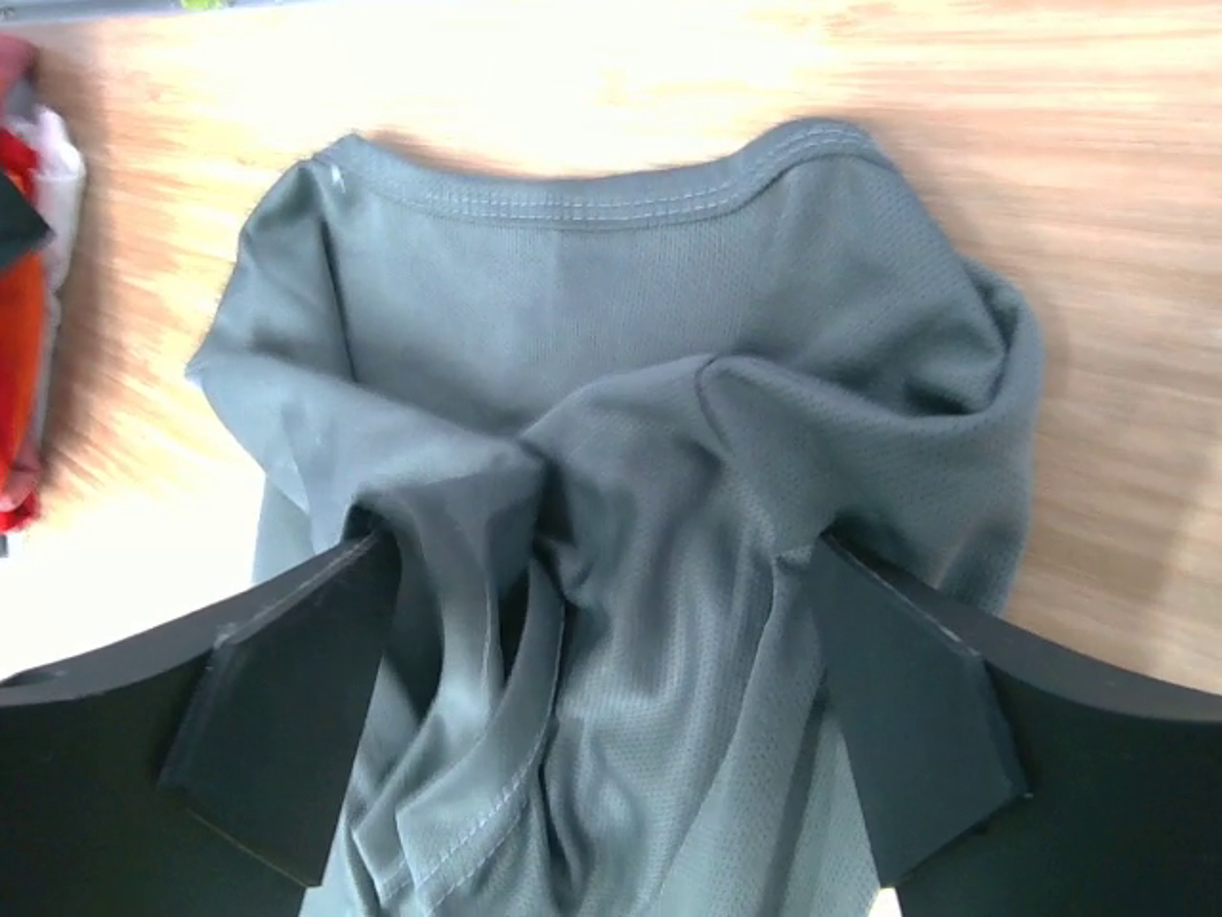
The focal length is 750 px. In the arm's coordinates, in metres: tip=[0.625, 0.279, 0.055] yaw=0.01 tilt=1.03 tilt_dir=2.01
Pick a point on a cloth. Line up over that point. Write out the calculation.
Cloth: at (608, 396)
Spot straight below the gripper: (625, 544)
Error right in the picture ≈ -0.004 m
Error up in the picture ≈ 0.031 m
Picture right, in the arm's axes = (cos(yaw), sin(yaw)) = (cos(0.01), sin(0.01)) = (1.000, 0.010)
Picture up, in the arm's axes = (-sin(yaw), cos(yaw)) = (-0.010, 1.000)
Move = error right × picture right + error up × picture up = -0.004 × (1.000, 0.010) + 0.031 × (-0.010, 1.000) = (-0.004, 0.031) m
New position = tip + move = (0.625, 0.279) + (-0.004, 0.031) = (0.621, 0.310) m
Length of the move = √((-0.004)² + 0.031²) = 0.031 m
Already lined up (within 0.02 m)? 0.031 ≥ 0.02, so no
